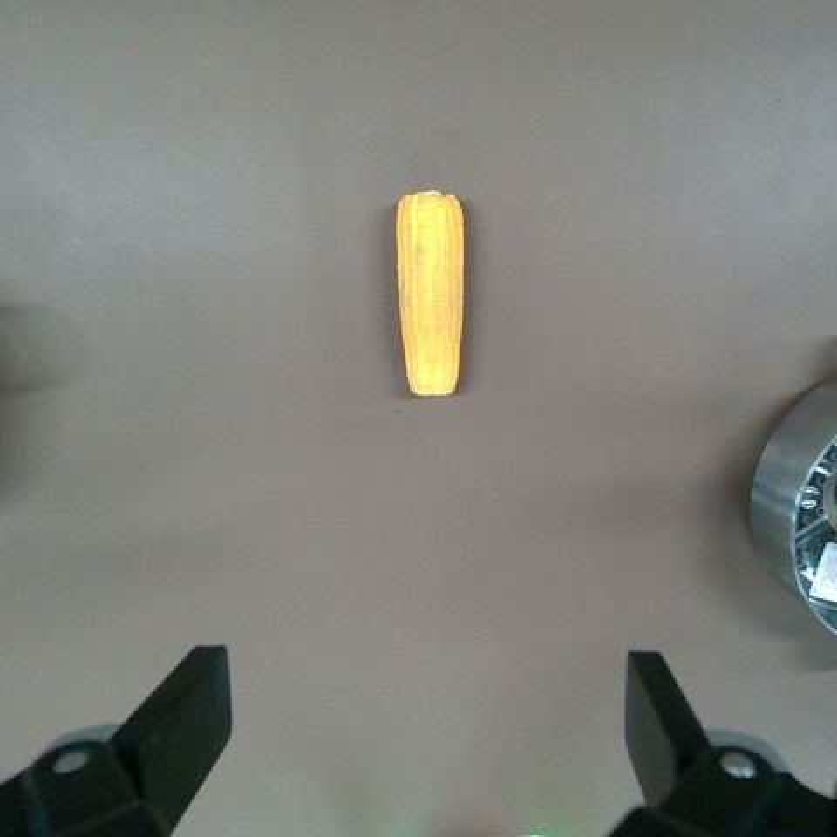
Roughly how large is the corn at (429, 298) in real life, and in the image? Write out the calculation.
Actual size ~ 15.3 cm
Opposite edges: (429, 192), (429, 394)
Apparent size = 394 - 192 = 202 px
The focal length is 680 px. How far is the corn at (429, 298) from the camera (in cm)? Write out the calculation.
Depth = focal length * actual size / apparent size = 680 * 15.3 / 202 = 51.5 cm
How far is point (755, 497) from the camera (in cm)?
59.1
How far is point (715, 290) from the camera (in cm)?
56.1
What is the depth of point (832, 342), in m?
0.576
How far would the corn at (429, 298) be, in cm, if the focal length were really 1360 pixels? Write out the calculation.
Depth = focal length * actual size / apparent size = 1360 * 15.3 / 202 = 103.0 cm
